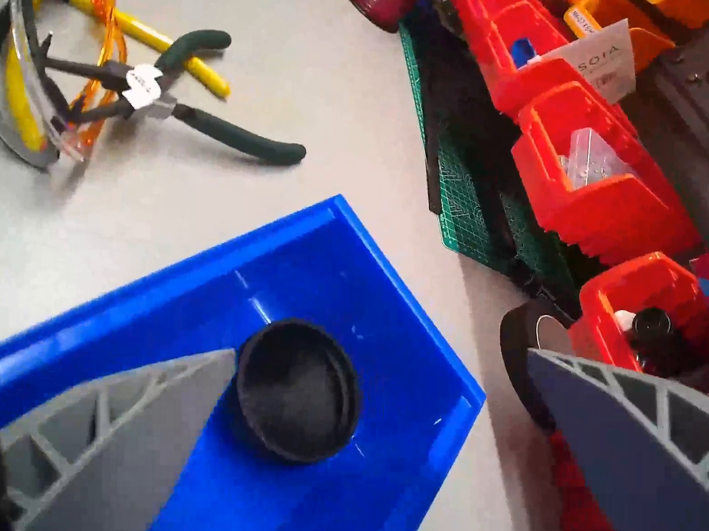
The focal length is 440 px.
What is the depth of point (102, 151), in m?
0.200
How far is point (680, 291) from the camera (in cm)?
24.4
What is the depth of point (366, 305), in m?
0.184
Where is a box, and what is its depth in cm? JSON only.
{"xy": [189, 287], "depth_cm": 12.2}
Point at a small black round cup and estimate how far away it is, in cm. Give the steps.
Pixel: (296, 397)
Edge pixels: (270, 324), (324, 458)
Apparent span = √((324 − 270)² + (458 − 324)²) = 144 px
True span ≈ 5.6 cm
Depth = focal length × true span ÷ apparent span = 440 × 5.6 ÷ 144 = 17.1 cm
